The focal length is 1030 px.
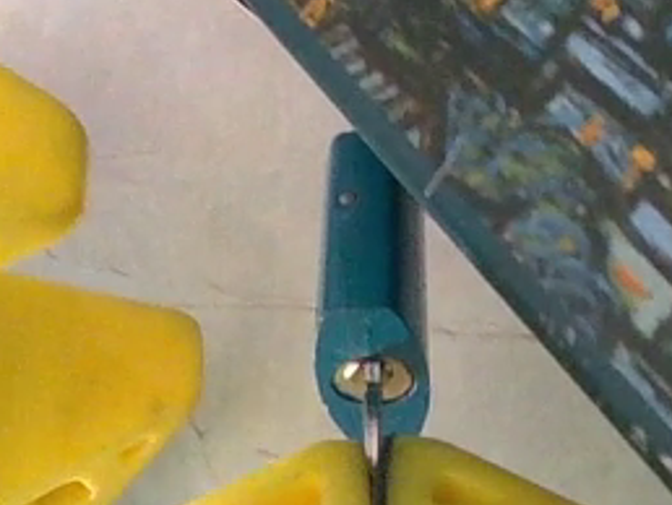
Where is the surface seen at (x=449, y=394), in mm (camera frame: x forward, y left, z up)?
(155, -17, -21)

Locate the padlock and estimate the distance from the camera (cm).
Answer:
[373, 292], 9.6 cm

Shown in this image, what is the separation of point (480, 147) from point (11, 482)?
10.6 centimetres

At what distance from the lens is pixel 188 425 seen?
188 millimetres

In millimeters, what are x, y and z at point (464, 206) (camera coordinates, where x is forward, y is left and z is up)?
(71, -9, 3)

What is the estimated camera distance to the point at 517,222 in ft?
0.222

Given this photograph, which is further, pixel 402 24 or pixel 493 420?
pixel 493 420

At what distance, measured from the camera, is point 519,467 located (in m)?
0.145

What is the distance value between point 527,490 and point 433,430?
0.073m

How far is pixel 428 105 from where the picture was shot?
75mm

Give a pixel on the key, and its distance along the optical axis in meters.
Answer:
(373,443), 0.094 meters

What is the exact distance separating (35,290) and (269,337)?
0.040m

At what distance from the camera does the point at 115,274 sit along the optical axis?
0.213m

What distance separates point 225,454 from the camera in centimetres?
18.1

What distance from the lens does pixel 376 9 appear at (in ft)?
0.265

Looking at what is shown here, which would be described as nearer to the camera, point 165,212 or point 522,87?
point 522,87

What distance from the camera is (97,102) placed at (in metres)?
0.235

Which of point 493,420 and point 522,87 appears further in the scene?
point 493,420

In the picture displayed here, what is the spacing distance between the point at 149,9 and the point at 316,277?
9.0cm
